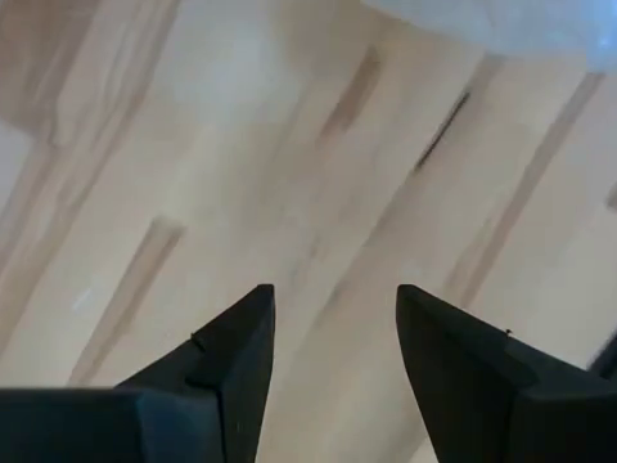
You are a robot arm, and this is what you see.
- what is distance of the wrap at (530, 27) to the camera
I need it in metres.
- 0.183m
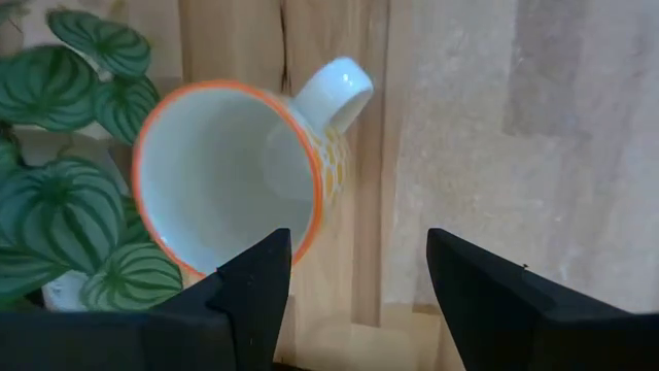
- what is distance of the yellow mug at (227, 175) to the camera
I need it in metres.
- 0.198m
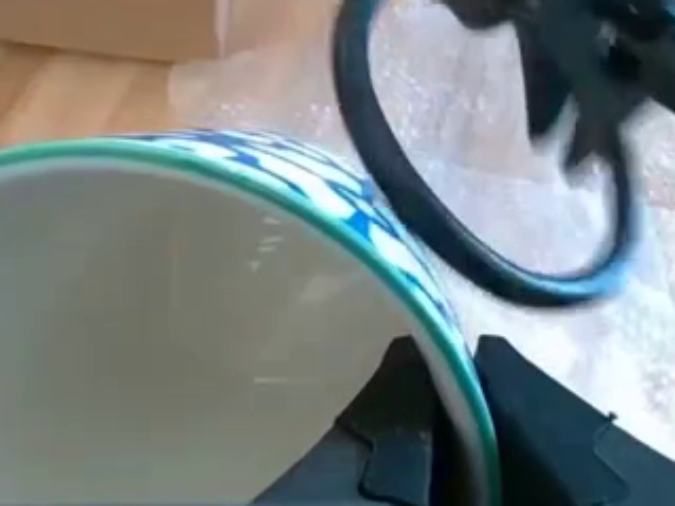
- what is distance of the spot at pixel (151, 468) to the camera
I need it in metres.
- 0.135m
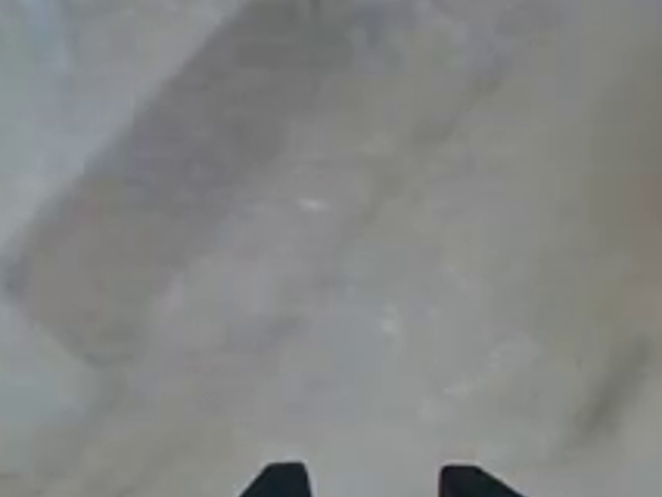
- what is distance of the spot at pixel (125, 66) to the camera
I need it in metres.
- 0.249m
